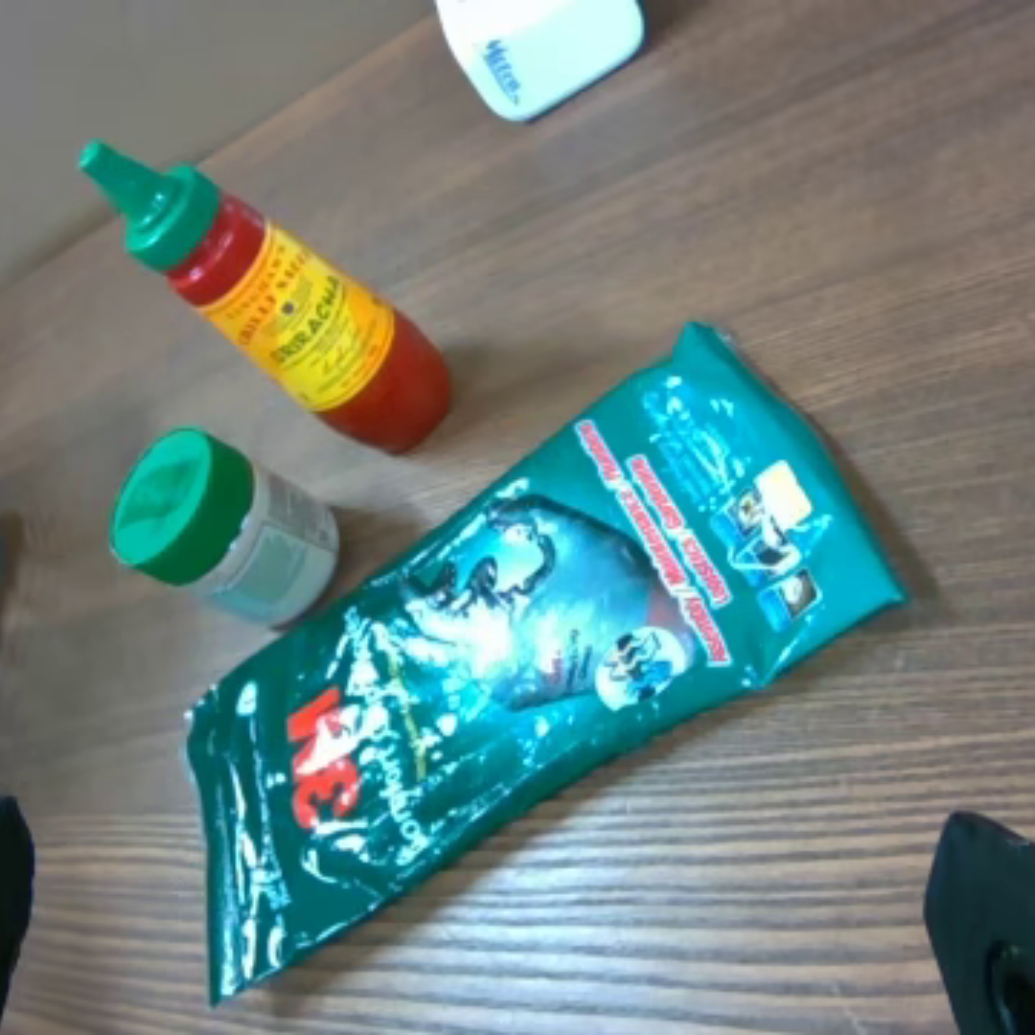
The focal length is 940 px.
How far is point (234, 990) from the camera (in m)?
0.342
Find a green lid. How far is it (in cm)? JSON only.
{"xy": [185, 498], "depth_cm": 38.1}
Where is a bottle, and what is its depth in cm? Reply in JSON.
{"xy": [357, 363], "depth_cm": 39.3}
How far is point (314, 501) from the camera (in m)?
0.436
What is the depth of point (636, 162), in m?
0.435
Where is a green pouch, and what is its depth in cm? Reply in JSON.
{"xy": [651, 570], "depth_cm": 32.1}
